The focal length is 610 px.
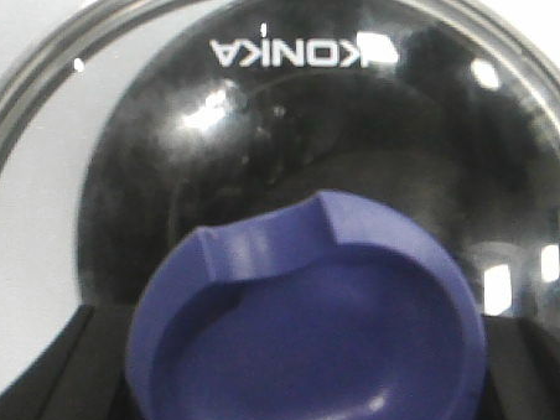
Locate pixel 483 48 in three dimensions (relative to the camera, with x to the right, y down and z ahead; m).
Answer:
(0.056, -0.044, 0.166)

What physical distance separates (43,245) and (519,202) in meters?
0.207

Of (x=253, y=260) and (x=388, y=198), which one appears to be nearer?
(x=253, y=260)

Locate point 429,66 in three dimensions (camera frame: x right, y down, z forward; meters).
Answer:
(0.040, -0.039, 0.162)

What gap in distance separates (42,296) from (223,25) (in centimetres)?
17.2

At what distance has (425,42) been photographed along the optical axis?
163mm

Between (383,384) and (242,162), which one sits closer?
(383,384)

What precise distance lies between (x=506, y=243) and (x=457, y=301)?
0.093m

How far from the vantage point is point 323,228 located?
0.081 meters

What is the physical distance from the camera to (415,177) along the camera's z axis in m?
0.161

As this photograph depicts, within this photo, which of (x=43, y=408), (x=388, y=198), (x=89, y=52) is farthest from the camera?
(x=89, y=52)

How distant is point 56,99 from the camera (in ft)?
0.882

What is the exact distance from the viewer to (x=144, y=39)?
0.725 ft

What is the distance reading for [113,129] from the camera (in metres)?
0.167

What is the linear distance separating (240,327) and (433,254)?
0.094 feet

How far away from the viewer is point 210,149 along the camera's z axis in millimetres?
161

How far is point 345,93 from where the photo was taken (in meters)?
0.160

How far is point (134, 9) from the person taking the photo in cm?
19.0

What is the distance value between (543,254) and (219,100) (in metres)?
0.100

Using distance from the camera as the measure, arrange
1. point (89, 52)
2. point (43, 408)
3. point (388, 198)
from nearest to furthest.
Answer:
point (43, 408) → point (388, 198) → point (89, 52)

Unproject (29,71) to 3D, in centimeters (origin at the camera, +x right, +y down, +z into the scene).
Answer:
(-7.4, -4.1, 18.4)

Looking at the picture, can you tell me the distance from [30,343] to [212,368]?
0.737 feet

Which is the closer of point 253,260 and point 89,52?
point 253,260
